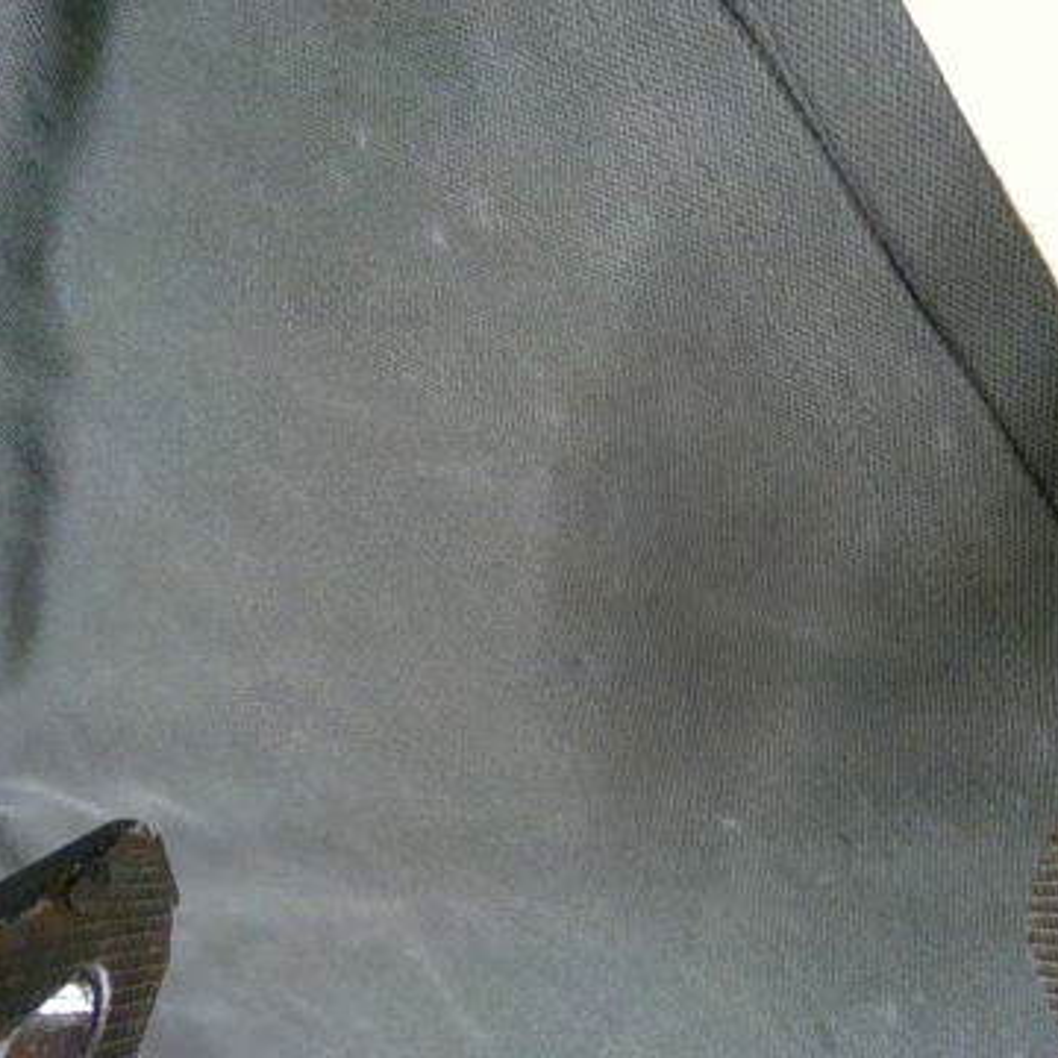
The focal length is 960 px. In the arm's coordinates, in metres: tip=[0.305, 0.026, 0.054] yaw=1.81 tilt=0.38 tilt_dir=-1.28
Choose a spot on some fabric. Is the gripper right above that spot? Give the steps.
Fabric: at (409, 465)
Where the gripper would land: (755, 584)
Gap right in the picture ~ -0.062 m
Gap up in the picture ~ 0.010 m
Picture right, in the arm's axes = (cos(yaw), sin(yaw)) = (cos(1.81), sin(1.81)) = (-0.237, 0.972)
Picture up, in the arm's axes = (-sin(yaw), cos(yaw)) = (-0.972, -0.237)
Move = gap right * picture right + gap up * picture up = -0.062 * (-0.237, 0.972) + 0.010 * (-0.972, -0.237) = (0.005, -0.063) m
Goal = tip + move = (0.305, 0.026) + (0.005, -0.063) = (0.310, -0.037) m
Distance to move = sqrt(0.005**2 + (-0.063)**2) = 0.063 m
Lined up (within 0.02 m)? 0.063 >= 0.02, so no
